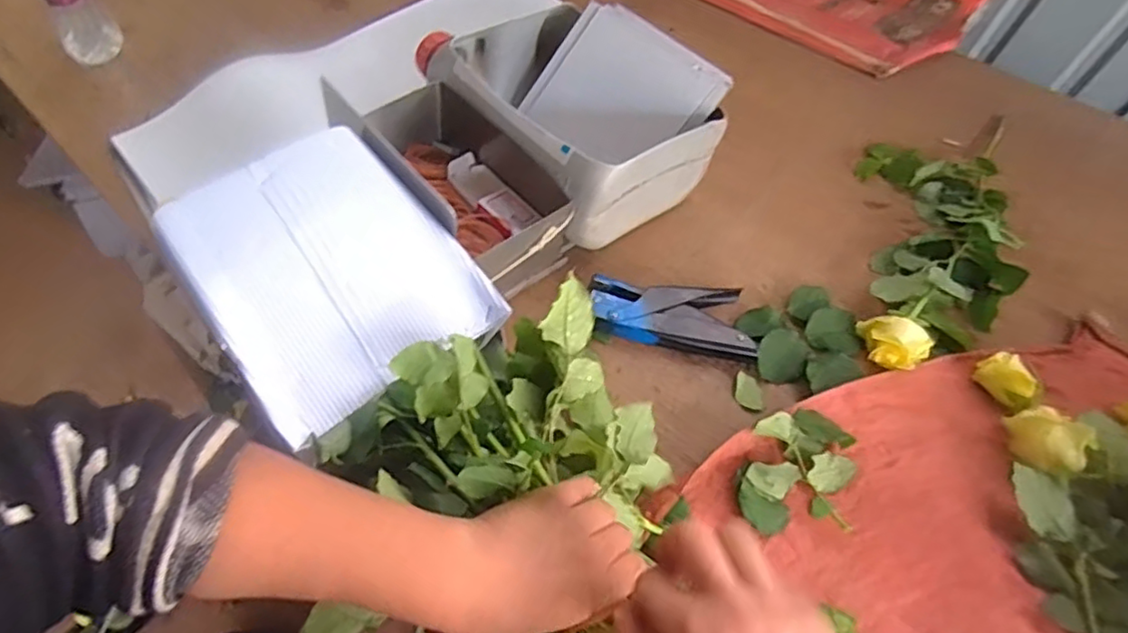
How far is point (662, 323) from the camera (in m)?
0.574
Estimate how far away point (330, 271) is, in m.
0.430
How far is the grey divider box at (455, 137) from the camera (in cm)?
63.0
